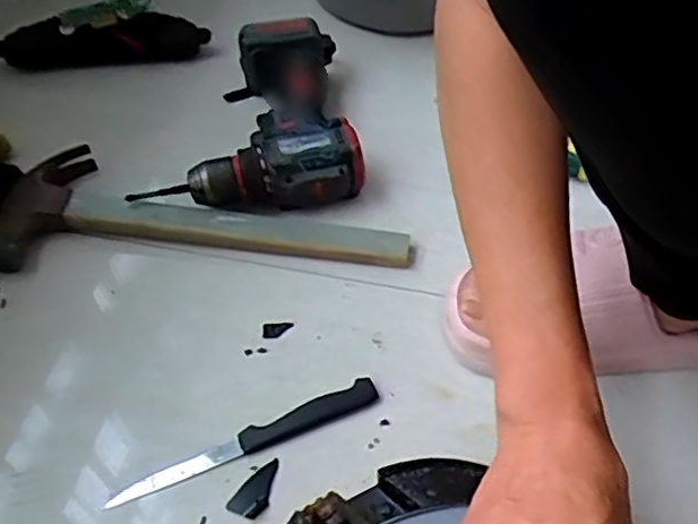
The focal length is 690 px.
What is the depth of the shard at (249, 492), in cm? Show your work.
Endpoints: (278, 460), (228, 511)
Physical size ≈ 4.8 cm
Size in pixels = √((278 − 228)² + (511 − 460)²) = 71 px
Depth = focal length × physical size ÷ size in pixels = 690 × 4.8 ÷ 71 = 46.6 cm
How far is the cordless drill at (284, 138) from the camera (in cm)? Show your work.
Endpoints: (128, 195), (357, 195)
Physical size ≈ 20.6 cm
Size in pixels = 357 − 128 = 229 px
Depth = focal length × physical size ÷ size in pixels = 690 × 20.6 ÷ 229 = 62.1 cm
